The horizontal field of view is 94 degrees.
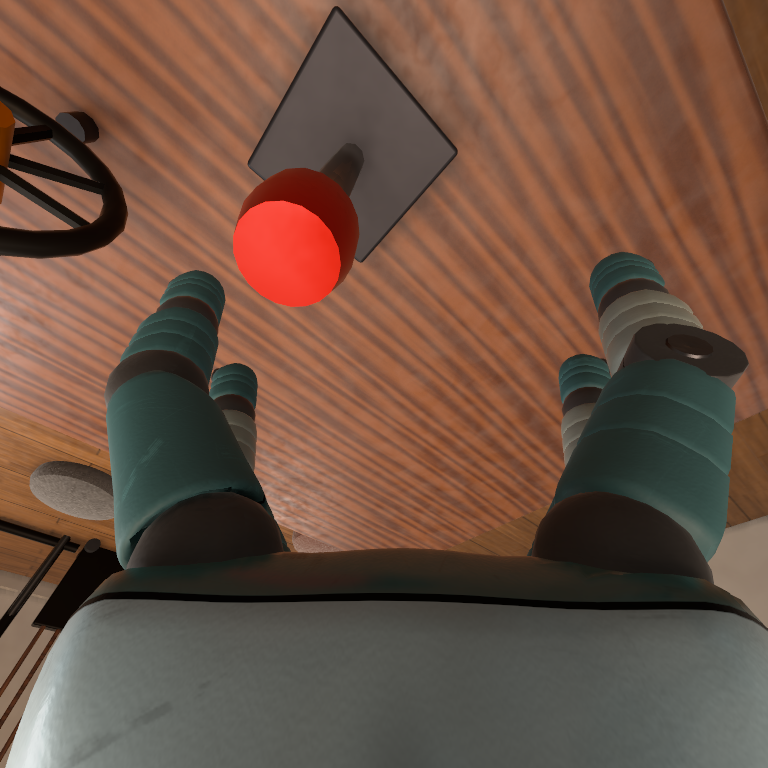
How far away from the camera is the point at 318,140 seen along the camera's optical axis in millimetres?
454

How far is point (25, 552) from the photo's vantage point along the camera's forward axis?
126.77 inches

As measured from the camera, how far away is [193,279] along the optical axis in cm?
10.8

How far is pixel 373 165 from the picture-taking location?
1.540 ft

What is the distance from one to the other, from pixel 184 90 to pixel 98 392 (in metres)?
0.67

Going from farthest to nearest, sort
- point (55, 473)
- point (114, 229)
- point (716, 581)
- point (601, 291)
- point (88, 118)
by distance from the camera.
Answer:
point (716, 581), point (55, 473), point (88, 118), point (114, 229), point (601, 291)

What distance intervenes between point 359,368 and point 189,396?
697mm

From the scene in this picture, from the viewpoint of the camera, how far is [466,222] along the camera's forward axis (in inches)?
22.34

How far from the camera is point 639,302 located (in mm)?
82

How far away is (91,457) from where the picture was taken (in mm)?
2289

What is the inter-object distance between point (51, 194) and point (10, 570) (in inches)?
187.82

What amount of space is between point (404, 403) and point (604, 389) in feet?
2.48

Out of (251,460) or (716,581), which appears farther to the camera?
(716,581)

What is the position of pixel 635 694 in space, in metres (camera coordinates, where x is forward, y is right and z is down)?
(0.027, 0.019, 0.024)

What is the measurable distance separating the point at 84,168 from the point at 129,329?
13.01 inches

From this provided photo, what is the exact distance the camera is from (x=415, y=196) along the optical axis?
19.35 inches

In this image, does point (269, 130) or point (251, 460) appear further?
point (269, 130)

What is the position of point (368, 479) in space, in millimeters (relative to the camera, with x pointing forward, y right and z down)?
(1016, -44, 271)

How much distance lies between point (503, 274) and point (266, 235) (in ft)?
1.70

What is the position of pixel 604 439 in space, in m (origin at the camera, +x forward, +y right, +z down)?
(0.054, 0.033, 0.008)

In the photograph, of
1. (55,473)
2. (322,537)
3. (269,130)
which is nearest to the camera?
(269,130)

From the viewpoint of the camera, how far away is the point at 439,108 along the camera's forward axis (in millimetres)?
477

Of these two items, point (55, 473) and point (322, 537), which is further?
point (55, 473)
